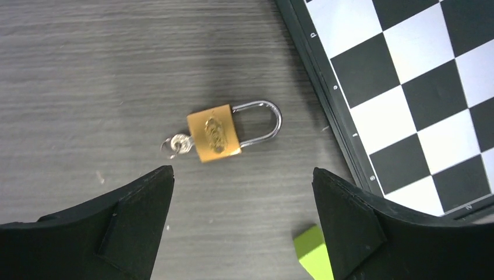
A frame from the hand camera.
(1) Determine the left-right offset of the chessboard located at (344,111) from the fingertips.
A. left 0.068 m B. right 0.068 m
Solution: B
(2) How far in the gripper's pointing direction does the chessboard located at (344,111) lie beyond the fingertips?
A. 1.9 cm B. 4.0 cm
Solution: B
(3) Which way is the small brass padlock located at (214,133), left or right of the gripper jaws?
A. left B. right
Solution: A
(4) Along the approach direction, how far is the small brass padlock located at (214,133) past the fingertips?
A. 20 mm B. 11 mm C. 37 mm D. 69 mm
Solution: C
